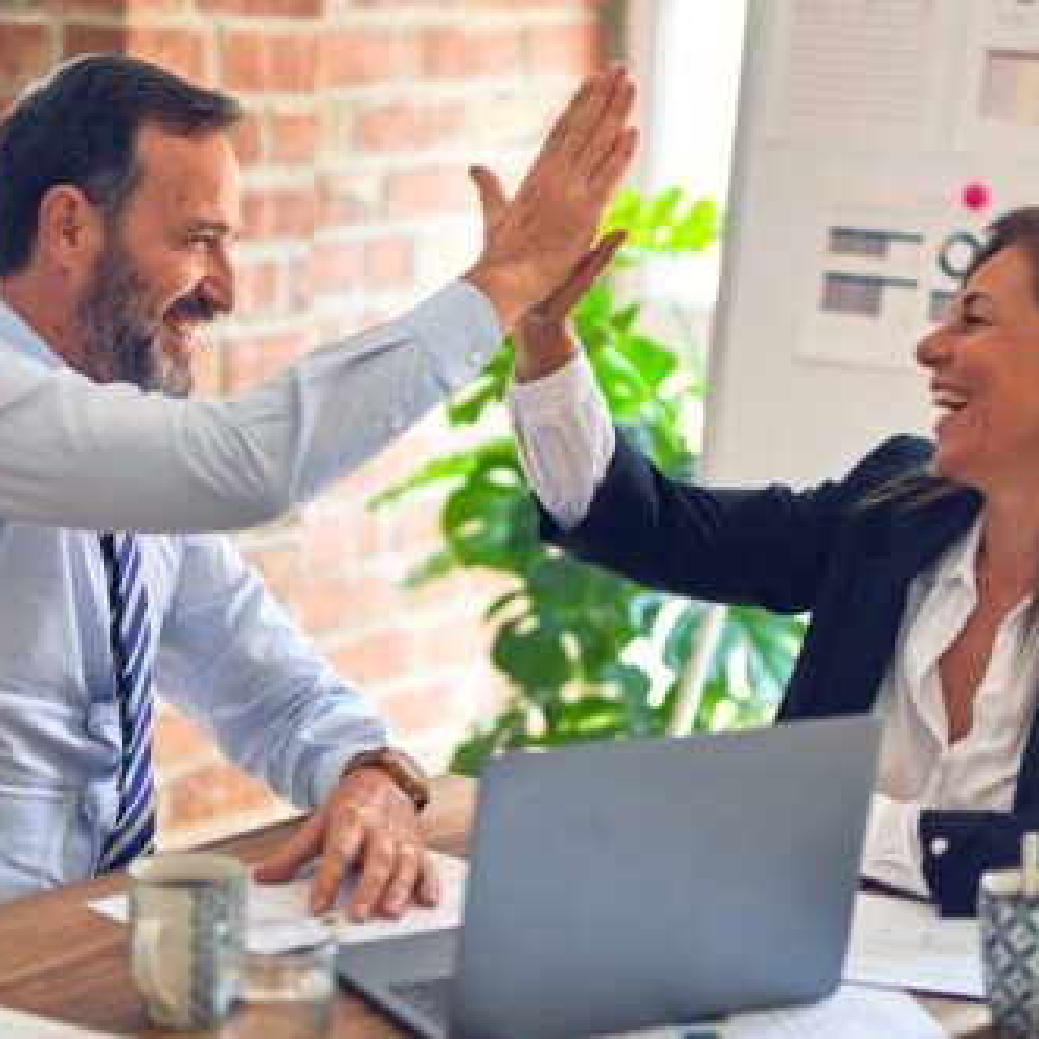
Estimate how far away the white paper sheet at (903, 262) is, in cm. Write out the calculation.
Edge pixels: (817, 236), (984, 236)
Real span ≈ 18.5 cm
Span in pixels = 984 - 817 = 167 px
Focal length ≈ 2950 px
Distance from the camera = focal length · real span / span in pixels = 2950 · 18.5 / 167 = 326.8 cm
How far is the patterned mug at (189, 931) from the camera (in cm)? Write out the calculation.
Edge pixels: (189, 852), (189, 1031)
Real span ≈ 10.8 cm
Span in pixels = 1031 - 852 = 179 px
Distance from the camera = focal length · real span / span in pixels = 2950 · 10.8 / 179 = 178.0 cm
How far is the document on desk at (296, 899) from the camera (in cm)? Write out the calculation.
Edge pixels: (96, 913), (468, 867)
Real span ≈ 25.4 cm
Span in pixels = √((468 - 96)² + (913 - 867)²) = 375 px
Distance from the camera = focal length · real span / span in pixels = 2950 · 25.4 / 375 = 199.8 cm
